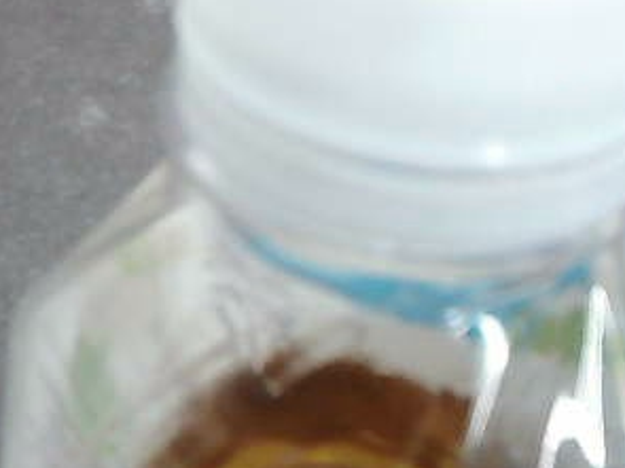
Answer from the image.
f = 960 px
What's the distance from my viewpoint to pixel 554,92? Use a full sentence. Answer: From where the picture was taken, pixel 554,92 is about 35.4 cm away.
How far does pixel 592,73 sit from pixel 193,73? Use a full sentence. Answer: As the crow flies, pixel 193,73 to pixel 592,73 is 15.1 cm.
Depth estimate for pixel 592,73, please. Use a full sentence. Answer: The camera sees pixel 592,73 at a depth of 36.5 cm.
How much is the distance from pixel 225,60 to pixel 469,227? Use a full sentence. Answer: The actual distance between pixel 225,60 and pixel 469,227 is close to 10.4 cm.
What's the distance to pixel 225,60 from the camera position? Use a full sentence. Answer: In this image, the depth of pixel 225,60 is roughly 33.7 cm.
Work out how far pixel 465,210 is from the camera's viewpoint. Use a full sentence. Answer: Looking through the camera, pixel 465,210 is about 31.4 cm away.
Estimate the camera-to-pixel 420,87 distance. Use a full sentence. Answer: The camera is separated from pixel 420,87 by 33.3 cm.
